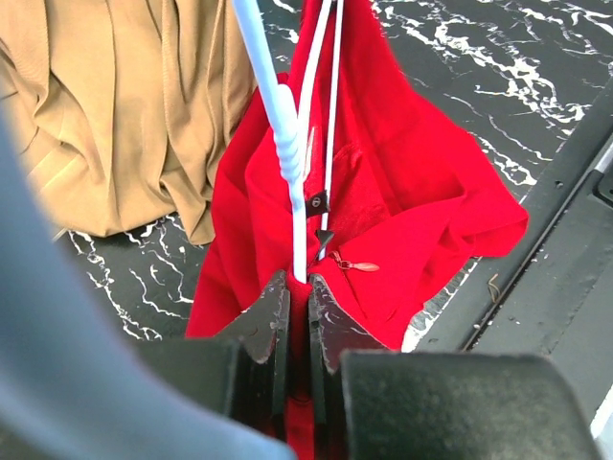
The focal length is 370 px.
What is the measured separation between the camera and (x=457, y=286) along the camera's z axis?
15.38 inches

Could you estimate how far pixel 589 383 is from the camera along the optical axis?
35.2 centimetres

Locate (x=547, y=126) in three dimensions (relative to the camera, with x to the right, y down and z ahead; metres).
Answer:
(0.290, -0.130, 0.447)

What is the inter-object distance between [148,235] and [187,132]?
13.6cm

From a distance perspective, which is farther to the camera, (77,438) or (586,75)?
(586,75)

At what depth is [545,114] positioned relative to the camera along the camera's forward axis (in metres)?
0.452

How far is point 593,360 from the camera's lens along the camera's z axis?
359 millimetres

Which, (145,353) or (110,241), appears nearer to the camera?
(145,353)

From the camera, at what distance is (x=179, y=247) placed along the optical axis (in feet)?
1.369

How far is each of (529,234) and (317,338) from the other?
406 mm

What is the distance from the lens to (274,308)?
103mm

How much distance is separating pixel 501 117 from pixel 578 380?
0.988 feet

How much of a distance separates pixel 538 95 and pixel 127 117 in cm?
48.4

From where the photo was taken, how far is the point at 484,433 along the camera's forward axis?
2.9cm

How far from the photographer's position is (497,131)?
447mm

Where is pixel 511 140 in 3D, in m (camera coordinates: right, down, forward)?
(0.244, -0.111, 0.443)

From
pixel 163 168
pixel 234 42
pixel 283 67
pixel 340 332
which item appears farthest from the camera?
pixel 283 67
